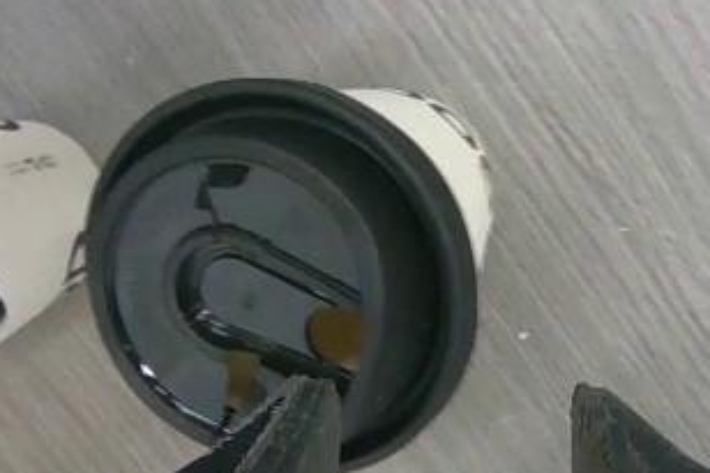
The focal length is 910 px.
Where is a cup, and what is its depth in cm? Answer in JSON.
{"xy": [282, 229], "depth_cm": 17.6}
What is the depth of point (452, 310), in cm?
18.2
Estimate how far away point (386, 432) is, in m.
0.191
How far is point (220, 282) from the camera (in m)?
0.182
